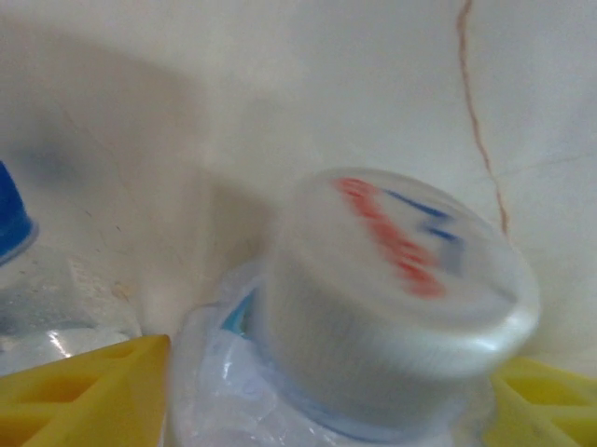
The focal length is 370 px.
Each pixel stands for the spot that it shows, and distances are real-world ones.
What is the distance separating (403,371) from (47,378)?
2.64 inches

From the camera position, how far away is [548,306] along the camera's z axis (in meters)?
0.077

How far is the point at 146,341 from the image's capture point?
0.085 meters

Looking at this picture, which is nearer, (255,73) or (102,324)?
(255,73)

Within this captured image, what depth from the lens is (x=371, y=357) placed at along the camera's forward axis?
6.4cm

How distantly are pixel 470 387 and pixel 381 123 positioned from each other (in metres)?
0.056

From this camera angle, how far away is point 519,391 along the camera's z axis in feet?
0.230

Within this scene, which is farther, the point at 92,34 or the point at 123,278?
the point at 123,278

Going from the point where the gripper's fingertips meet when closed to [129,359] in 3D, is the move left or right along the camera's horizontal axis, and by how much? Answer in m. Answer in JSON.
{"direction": "left", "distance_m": 0.036}

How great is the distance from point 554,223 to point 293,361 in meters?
0.056

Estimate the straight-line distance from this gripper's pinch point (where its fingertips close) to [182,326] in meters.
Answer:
0.042

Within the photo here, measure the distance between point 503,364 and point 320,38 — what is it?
73 millimetres

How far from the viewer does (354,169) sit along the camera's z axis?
0.071m

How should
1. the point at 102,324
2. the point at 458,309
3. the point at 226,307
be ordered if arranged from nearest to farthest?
the point at 458,309 → the point at 226,307 → the point at 102,324

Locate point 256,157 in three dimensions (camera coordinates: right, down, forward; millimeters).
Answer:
(-8, -14, 75)

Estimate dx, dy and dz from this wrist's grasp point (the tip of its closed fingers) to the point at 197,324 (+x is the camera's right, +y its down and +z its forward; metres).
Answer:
(-0.030, -0.004, 0.012)

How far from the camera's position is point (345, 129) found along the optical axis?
0.068 m

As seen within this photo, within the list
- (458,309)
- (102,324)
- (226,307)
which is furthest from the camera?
(102,324)

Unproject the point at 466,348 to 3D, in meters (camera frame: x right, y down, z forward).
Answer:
(0.029, 0.021, 0.062)

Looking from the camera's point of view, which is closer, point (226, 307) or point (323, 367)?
point (323, 367)

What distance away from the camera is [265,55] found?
64mm

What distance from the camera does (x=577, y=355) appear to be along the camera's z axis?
82 mm

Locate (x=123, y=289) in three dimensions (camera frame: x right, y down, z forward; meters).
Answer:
(-0.053, 0.020, 0.112)

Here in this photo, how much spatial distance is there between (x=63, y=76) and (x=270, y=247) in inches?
2.26

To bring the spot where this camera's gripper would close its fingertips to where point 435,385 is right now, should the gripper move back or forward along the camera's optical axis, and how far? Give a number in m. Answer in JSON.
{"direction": "back", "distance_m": 0.028}

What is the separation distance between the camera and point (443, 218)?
0.069 metres

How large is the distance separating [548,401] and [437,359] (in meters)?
0.030
